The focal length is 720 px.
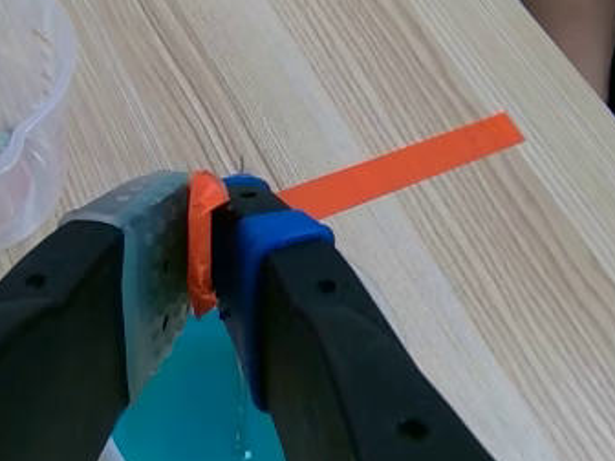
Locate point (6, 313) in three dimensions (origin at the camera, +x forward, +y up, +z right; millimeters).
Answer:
(79, -9, -34)

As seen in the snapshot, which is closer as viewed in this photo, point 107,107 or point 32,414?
point 32,414

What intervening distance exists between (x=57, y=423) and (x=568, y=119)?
1.196 feet

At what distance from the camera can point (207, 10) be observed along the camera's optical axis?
0.377 meters

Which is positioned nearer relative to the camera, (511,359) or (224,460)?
(224,460)

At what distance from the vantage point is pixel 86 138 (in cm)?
32.6

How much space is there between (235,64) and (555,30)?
31.5cm

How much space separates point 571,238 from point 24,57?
267 mm

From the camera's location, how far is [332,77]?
375 millimetres

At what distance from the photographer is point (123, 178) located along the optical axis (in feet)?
1.050

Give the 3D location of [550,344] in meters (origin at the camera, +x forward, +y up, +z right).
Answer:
(0.330, -0.051, 0.108)

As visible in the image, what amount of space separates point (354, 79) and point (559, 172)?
0.385ft

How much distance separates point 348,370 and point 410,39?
13.85 inches

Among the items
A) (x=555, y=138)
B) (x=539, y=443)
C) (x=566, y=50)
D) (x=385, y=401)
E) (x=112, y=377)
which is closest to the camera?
(x=385, y=401)

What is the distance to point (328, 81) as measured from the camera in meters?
0.373

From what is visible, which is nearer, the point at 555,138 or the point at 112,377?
the point at 112,377

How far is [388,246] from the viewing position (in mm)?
335

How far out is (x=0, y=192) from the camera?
0.235m

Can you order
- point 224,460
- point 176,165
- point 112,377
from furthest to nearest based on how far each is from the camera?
point 176,165 > point 224,460 > point 112,377

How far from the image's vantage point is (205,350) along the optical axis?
270 mm

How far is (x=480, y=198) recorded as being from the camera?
1.178 feet

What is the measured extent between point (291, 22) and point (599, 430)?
0.249m

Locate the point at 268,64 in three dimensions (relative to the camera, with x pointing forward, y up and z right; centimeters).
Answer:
(36.9, 8.6, -2.1)
